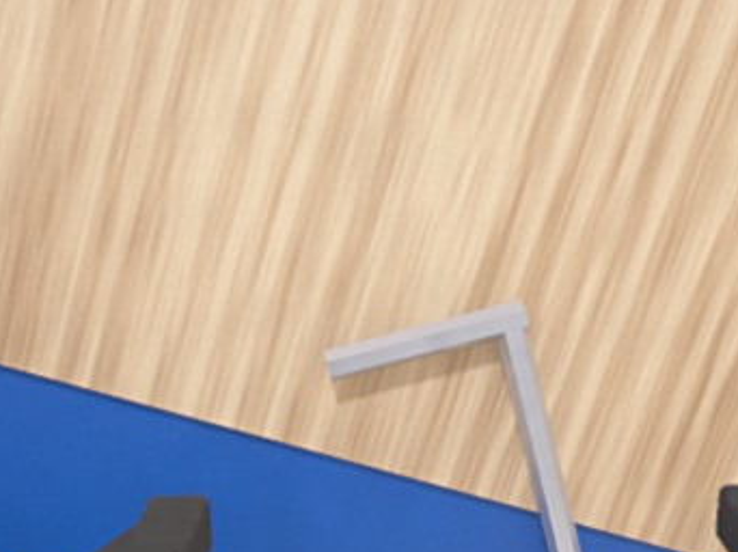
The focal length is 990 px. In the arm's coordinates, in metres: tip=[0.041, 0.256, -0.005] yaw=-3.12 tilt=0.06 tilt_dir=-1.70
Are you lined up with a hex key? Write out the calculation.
Hex key: at (540, 468)
Spot straight below the gripper: (447, 443)
Error right in the image ≈ 0.013 m
Error up in the image ≈ -0.002 m
Image right, in the arm's axes = (cos(yaw), sin(yaw)) = (cos(-3.12), sin(-3.12)) = (-1.000, -0.022)
Image up, in the arm's axes = (-sin(yaw), cos(yaw)) = (0.022, -1.000)
Move = error right × image right + error up × image up = 0.013 × (-1.000, -0.022) + (-0.002) × (0.022, -1.000) = (-0.013, 0.002) m
New position = tip + move = (0.041, 0.256) + (-0.013, 0.002) = (0.028, 0.258) m
Length of the move = √((-0.013)² + 0.002²) = 0.013 m
Lined up (within 0.02 m)? 0.013 < 0.02, so yes
